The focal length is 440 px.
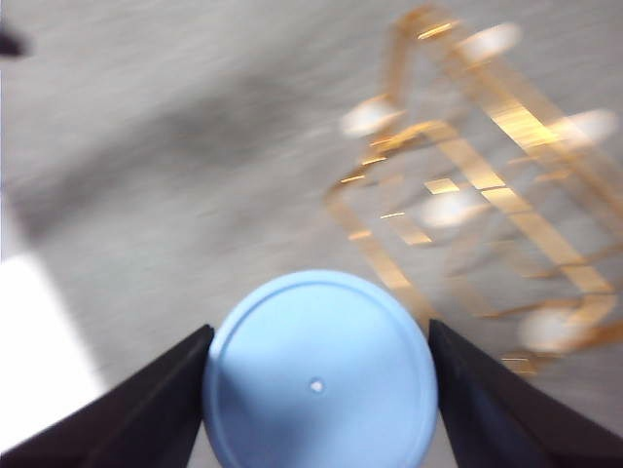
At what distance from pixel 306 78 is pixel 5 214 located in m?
0.331

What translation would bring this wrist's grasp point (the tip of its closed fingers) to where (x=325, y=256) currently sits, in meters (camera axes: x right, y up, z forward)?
(0.005, 0.007, 0.277)

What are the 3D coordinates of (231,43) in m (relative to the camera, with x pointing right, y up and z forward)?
(-0.097, 0.210, 0.489)

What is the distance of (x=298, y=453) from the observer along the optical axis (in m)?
0.099

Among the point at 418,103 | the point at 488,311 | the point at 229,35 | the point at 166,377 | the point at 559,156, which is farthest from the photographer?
the point at 229,35

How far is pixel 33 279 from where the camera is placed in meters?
0.409

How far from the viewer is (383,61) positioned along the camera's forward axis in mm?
467

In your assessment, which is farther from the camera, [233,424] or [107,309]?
[107,309]

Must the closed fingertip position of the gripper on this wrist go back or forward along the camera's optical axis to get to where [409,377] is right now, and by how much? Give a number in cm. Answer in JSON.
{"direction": "back", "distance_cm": 2.0}

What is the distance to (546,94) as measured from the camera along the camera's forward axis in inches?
17.40

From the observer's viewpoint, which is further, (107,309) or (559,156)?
(107,309)

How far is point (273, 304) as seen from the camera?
0.110 metres

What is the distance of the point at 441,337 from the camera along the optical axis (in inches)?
4.32

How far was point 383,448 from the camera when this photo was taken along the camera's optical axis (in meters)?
0.098

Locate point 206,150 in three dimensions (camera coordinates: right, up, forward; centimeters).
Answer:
(-11.4, 8.3, 44.5)

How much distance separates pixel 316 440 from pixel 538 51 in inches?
19.15

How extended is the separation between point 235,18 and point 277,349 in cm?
48.6

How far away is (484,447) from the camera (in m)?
0.088

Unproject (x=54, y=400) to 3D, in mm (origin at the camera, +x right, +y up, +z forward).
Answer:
(-222, -141, 370)

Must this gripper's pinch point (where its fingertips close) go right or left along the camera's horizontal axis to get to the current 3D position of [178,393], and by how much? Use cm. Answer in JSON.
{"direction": "left", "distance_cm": 3.2}

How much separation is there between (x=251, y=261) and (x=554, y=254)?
0.269m

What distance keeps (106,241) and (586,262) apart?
435 millimetres

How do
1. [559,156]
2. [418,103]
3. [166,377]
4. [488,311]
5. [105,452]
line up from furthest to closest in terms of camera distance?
1. [418,103]
2. [488,311]
3. [559,156]
4. [166,377]
5. [105,452]

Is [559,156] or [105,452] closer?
[105,452]

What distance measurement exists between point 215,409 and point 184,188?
0.358 meters

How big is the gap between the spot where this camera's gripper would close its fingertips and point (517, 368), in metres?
0.296

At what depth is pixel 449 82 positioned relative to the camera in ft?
1.485
